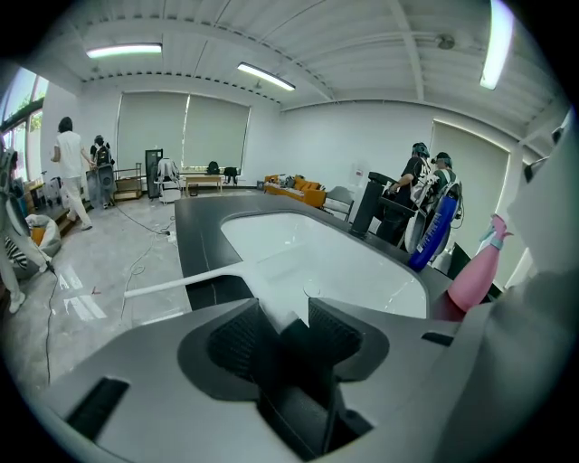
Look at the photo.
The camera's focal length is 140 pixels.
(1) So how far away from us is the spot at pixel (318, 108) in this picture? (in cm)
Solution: 288.4 cm
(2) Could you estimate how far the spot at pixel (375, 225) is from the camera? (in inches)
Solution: 98.2 in
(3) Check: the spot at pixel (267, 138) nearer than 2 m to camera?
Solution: no
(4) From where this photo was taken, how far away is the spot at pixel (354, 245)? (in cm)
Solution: 33.9 cm
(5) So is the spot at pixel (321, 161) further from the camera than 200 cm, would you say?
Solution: yes
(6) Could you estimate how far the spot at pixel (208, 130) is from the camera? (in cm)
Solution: 297.1 cm
